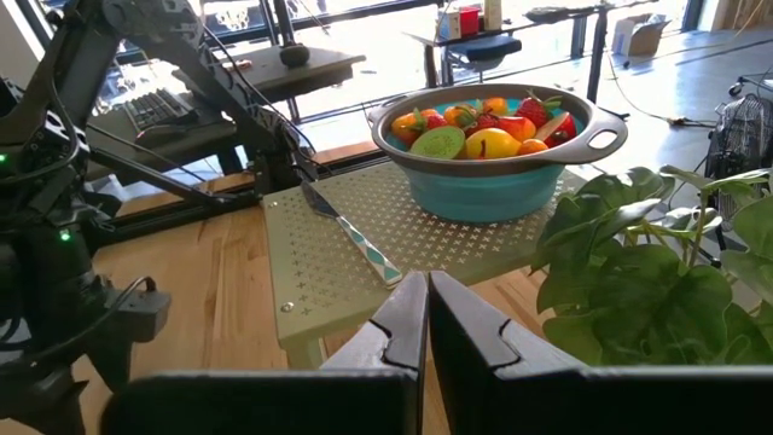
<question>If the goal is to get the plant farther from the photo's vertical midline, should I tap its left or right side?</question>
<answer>Left</answer>
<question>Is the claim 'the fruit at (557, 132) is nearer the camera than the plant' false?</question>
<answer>Yes</answer>
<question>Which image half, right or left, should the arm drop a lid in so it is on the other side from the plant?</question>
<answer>Left</answer>
